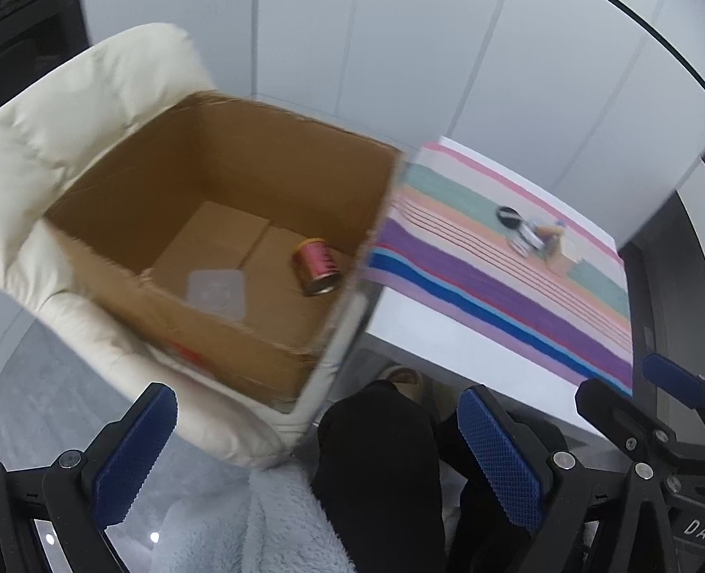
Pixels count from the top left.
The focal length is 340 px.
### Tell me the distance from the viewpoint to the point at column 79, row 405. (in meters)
roughly 0.650 m

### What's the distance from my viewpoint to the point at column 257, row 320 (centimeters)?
roughly 44.5 cm

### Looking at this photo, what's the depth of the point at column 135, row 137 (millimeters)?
roughly 304 mm

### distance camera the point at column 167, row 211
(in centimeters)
roughly 44.0 cm

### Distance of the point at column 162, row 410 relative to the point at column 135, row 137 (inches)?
roughly 14.1 in

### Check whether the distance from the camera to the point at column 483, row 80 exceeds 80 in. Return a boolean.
false

